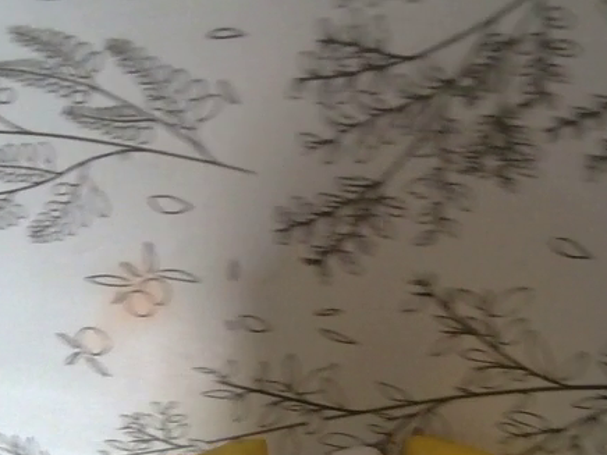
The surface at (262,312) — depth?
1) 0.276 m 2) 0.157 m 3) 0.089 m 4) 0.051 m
3
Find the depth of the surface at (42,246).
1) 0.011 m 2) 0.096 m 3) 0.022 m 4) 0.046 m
2
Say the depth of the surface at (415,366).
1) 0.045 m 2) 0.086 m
2
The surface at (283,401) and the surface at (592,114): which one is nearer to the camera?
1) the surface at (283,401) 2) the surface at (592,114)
2
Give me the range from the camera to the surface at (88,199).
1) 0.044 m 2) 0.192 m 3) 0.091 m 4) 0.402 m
3
